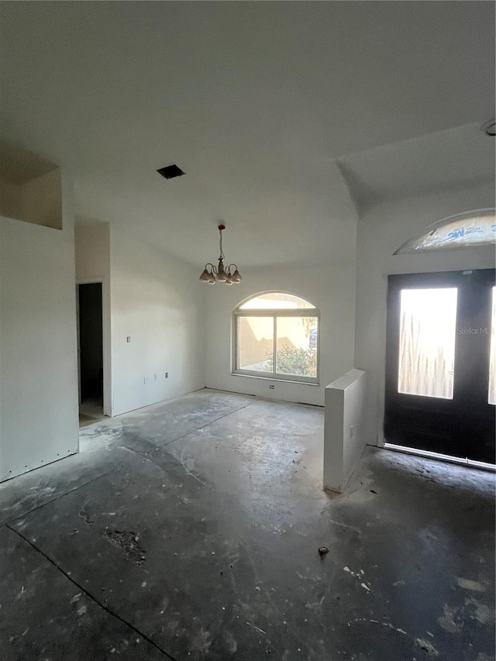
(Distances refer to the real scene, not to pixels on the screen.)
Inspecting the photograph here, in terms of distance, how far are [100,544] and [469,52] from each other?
3762 mm

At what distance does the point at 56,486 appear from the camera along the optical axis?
2.82 metres

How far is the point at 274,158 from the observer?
277 centimetres

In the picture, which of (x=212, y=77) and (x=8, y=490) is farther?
(x=8, y=490)

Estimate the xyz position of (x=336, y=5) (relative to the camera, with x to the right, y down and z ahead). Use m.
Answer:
(0.44, -1.62, 1.52)

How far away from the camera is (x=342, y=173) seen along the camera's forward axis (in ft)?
9.57

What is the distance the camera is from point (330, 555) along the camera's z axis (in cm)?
202

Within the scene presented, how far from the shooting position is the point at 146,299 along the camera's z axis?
529 cm

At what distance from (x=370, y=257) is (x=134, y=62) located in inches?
115

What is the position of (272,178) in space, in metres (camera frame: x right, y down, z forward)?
(0.25, -1.53, 3.09)

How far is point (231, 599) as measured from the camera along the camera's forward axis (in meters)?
1.70

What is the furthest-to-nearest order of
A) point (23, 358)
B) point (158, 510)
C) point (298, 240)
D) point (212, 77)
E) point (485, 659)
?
point (298, 240), point (23, 358), point (158, 510), point (212, 77), point (485, 659)

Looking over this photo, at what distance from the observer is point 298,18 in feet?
5.25

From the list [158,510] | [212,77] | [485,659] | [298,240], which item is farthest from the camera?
[298,240]

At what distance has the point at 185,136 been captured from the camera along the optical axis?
8.52 ft

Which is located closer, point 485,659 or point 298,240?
point 485,659

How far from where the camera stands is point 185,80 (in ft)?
6.68

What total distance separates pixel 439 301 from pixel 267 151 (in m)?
2.42

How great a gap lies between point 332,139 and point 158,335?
165 inches

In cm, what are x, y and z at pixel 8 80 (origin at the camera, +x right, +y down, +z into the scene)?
(-168, -175, 215)

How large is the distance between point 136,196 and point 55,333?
1853mm

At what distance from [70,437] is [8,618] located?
2.00m

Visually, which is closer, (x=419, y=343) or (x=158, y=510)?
(x=158, y=510)
